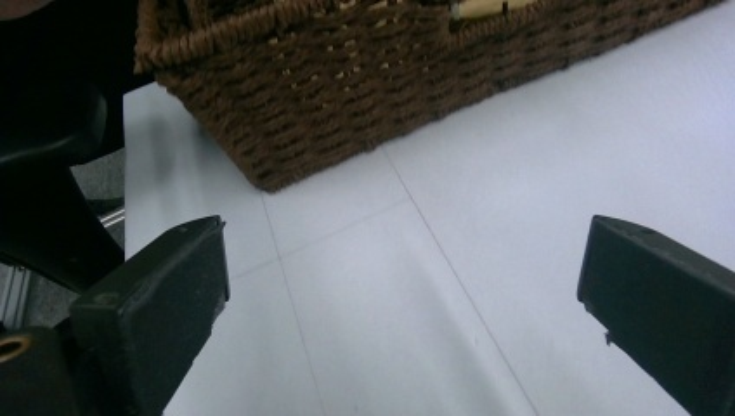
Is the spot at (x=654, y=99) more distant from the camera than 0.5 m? no
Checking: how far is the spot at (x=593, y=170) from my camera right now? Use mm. 225 mm
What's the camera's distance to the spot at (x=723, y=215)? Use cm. 19.5 cm
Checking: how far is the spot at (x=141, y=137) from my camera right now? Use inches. 13.2 in
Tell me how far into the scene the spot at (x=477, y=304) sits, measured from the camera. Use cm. 19.8 cm
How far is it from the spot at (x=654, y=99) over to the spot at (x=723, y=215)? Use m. 0.088 m
